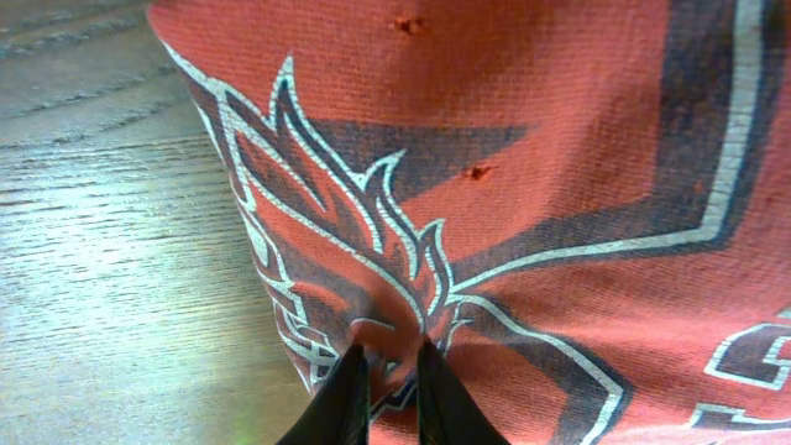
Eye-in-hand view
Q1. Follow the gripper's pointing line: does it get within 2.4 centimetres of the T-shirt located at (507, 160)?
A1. no

